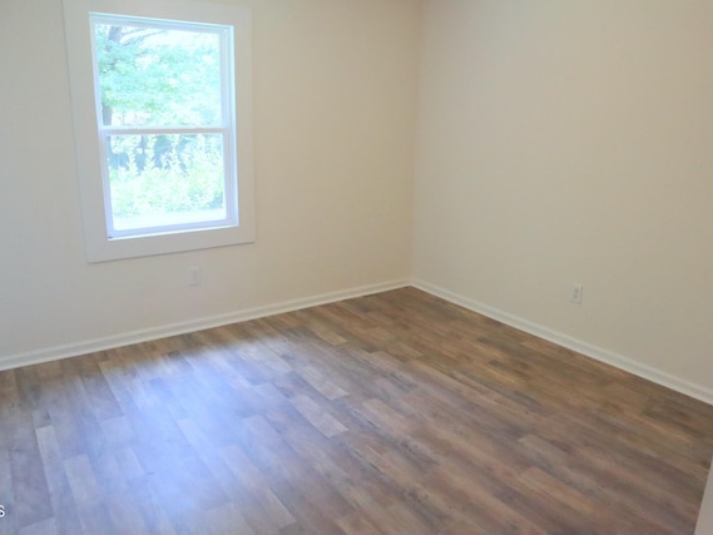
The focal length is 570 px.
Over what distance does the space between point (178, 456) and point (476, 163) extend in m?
2.79

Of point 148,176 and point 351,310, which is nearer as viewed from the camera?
point 148,176

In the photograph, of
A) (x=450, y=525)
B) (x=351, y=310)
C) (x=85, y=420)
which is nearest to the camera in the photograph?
(x=450, y=525)

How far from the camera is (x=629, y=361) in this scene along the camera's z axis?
331cm

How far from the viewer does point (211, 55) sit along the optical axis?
3.60 meters

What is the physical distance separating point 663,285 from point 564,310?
2.22 feet

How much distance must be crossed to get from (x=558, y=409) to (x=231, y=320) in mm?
2216

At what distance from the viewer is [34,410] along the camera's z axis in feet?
9.16

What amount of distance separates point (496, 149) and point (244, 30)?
183cm

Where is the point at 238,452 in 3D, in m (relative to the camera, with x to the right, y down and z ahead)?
(-0.51, 0.81, 2.48)

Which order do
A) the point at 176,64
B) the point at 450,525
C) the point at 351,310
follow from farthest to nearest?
the point at 351,310
the point at 176,64
the point at 450,525

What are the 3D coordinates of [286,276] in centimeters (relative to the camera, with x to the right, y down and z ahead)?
(-51, 6, 418)

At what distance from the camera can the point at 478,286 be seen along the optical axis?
425 cm

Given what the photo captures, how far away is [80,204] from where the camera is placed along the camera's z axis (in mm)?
3261

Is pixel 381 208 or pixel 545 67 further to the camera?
pixel 381 208

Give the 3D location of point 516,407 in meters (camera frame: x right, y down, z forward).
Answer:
(0.82, 0.72, 2.89)

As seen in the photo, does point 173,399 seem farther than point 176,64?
No

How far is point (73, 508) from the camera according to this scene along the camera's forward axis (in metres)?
2.13

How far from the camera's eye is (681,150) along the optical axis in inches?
115

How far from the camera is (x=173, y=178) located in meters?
3.63

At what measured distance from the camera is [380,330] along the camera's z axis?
3887 mm

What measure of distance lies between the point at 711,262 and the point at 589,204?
75 centimetres

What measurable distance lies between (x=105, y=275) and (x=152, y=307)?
36cm
